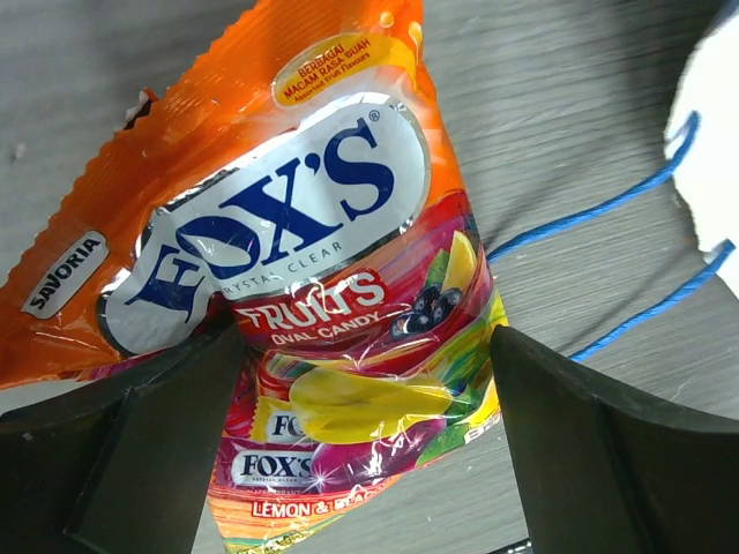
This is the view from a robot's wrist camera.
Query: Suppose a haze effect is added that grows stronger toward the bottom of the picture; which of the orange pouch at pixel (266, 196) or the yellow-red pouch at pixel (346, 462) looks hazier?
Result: the yellow-red pouch
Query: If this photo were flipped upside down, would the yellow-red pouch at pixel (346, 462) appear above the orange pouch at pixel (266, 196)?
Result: yes
